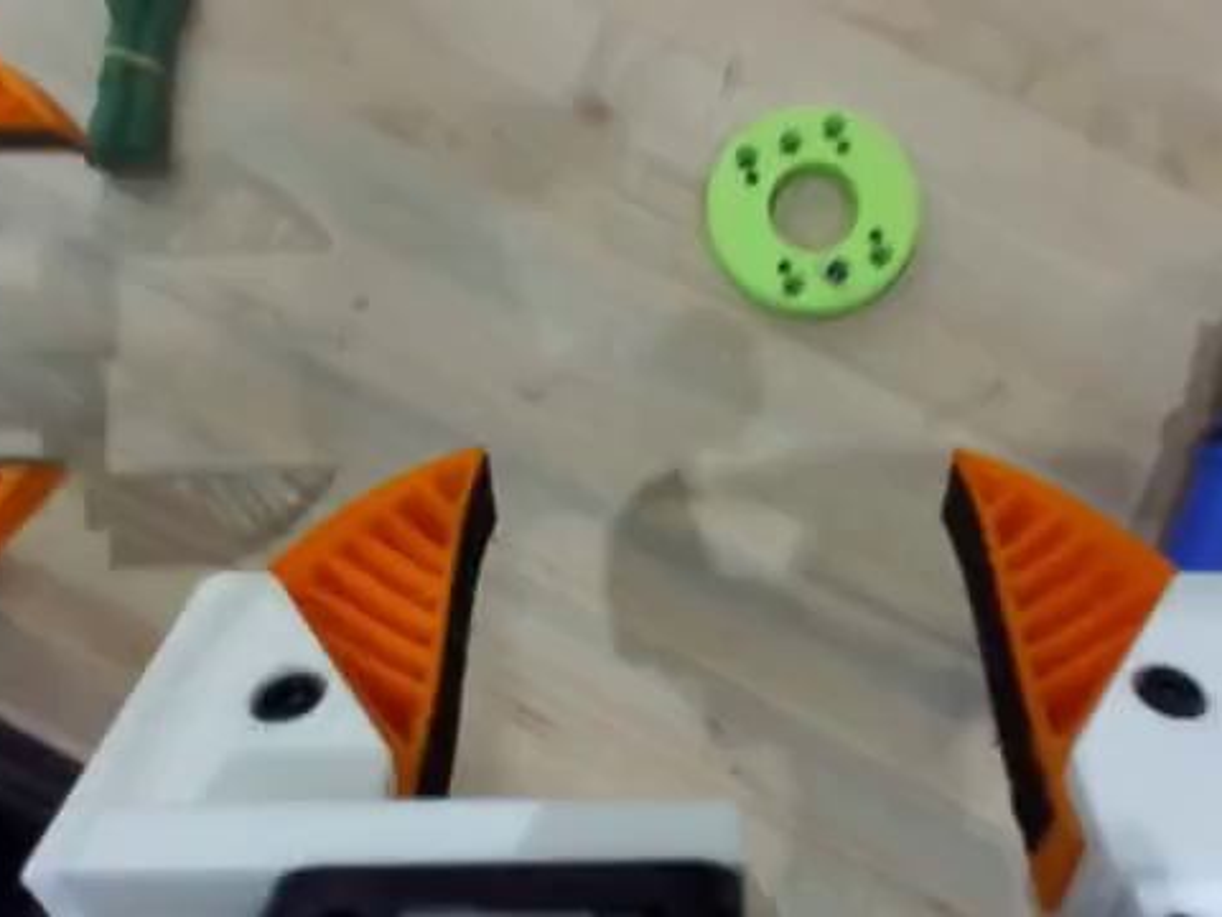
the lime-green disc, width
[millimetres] About 88 millimetres.
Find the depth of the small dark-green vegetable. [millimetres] About 398 millimetres.
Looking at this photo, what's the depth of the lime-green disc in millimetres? About 402 millimetres.
